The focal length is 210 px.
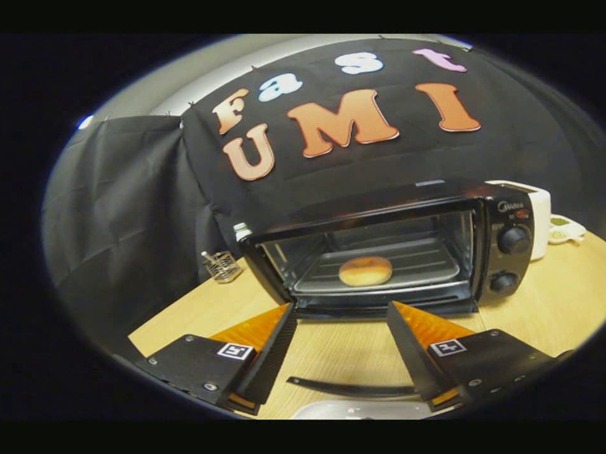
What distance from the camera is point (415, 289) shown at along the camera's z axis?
21.1cm

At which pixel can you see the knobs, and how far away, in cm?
(513,239), 12.3 cm

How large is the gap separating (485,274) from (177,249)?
1322 millimetres

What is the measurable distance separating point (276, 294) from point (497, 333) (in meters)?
0.294

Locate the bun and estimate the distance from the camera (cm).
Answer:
(365, 270), 25.3 cm

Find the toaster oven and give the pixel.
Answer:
(386, 252)

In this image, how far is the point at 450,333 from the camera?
2.88 inches

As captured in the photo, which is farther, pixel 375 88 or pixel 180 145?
pixel 180 145

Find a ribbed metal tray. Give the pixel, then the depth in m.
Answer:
(423, 261), 0.262 m

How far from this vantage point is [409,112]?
0.630 meters

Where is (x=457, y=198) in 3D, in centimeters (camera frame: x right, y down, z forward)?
(15.0, -3.4, 16.0)

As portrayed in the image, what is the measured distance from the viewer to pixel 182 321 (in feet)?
1.428

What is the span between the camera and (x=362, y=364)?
19.6 centimetres

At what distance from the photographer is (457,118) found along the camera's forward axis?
547 millimetres

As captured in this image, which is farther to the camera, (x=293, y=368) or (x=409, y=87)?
(x=409, y=87)

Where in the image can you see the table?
[562, 302]

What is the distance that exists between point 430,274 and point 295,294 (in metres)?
0.197

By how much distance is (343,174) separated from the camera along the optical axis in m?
0.866

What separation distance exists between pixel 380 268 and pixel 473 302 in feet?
0.470

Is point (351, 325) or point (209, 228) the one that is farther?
point (209, 228)

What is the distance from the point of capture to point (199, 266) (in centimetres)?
116.4

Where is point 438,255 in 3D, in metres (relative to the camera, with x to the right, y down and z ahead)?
(0.204, 0.048, 0.263)
